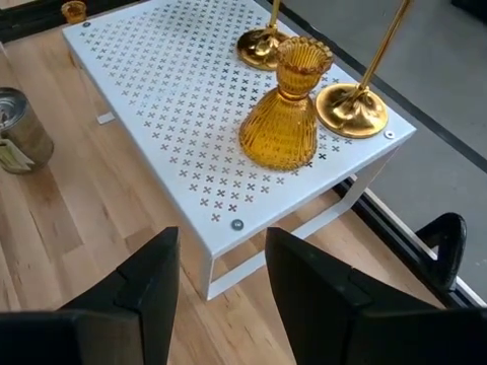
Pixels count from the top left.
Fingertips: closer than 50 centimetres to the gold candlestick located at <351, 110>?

Yes

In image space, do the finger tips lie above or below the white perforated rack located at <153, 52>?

Below

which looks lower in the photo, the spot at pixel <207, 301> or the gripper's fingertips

The spot at pixel <207, 301>

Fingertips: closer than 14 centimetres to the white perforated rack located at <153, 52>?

No

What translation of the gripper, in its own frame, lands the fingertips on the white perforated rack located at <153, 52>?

Left: 6.0 centimetres / up: 6.4 centimetres / forward: 29.2 centimetres

